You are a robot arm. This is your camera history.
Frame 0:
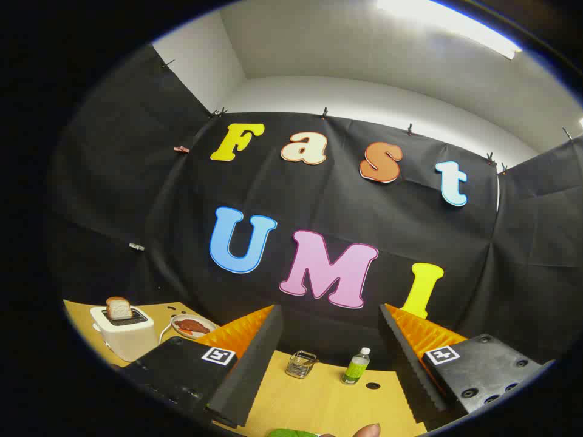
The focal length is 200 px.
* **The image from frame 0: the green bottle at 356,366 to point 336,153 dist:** 98.6 cm
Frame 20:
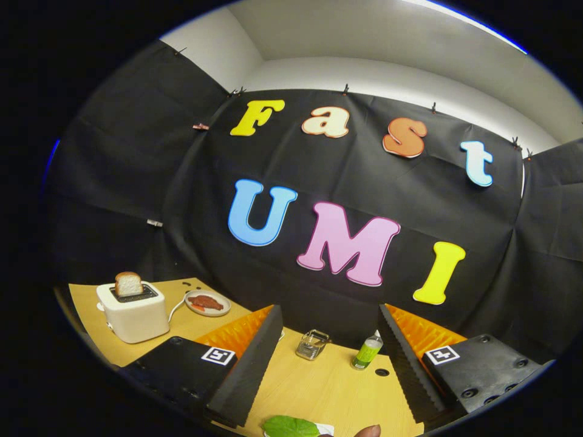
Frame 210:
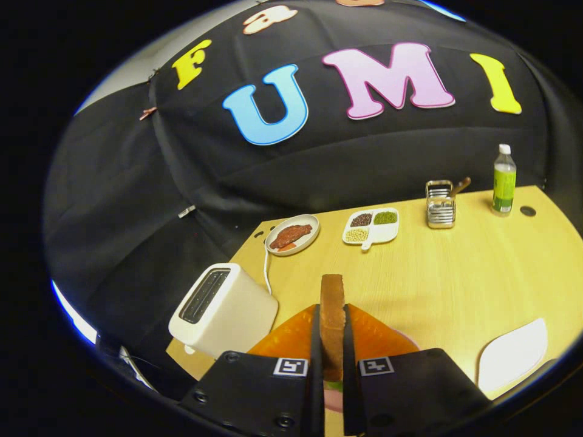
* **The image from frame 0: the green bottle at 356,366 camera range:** 42.8 cm
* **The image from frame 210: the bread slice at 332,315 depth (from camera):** 9.6 cm
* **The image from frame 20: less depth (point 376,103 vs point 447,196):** Point 447,196
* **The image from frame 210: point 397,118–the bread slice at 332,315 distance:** 60.0 cm
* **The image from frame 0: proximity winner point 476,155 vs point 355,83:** Point 476,155
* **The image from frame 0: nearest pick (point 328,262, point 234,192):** Point 328,262
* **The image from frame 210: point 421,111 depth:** 39.8 cm
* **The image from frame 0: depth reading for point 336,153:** 86.6 cm
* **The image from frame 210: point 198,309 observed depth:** 27.2 cm
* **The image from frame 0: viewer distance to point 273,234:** 82.9 cm
